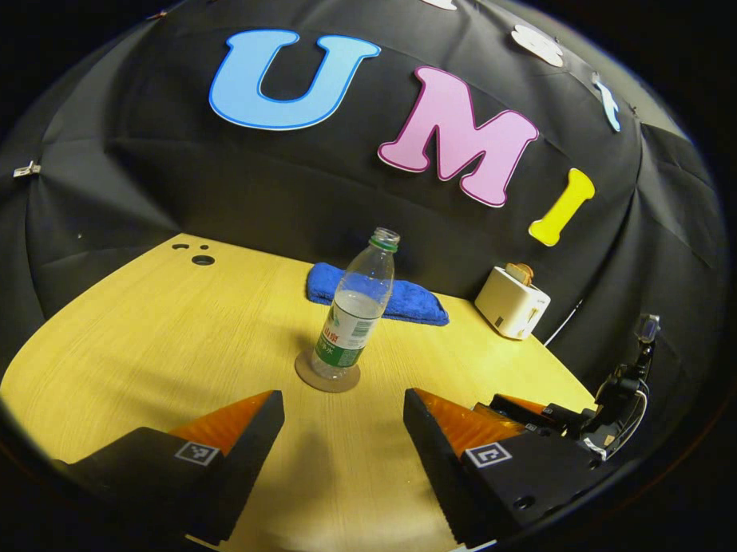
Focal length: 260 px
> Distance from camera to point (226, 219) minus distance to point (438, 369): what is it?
13.0 centimeters.
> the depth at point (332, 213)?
56.4 centimeters.
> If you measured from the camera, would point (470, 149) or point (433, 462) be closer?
Point (433, 462).
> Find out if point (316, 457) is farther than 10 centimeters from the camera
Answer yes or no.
Yes.
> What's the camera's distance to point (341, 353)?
30.1 centimeters.
